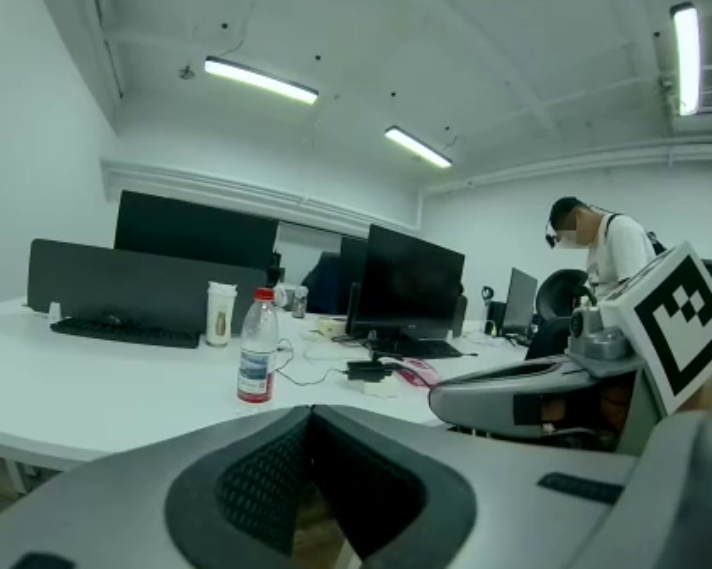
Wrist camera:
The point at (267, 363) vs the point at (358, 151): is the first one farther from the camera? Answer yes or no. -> No.
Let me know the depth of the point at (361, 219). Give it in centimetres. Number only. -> 422
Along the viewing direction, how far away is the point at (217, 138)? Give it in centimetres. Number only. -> 292
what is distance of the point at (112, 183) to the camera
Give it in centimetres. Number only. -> 224
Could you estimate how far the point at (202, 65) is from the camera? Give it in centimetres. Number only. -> 215
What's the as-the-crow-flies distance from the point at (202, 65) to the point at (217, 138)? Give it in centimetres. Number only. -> 100
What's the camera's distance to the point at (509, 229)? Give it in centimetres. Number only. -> 355
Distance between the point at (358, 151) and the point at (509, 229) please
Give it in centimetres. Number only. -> 272
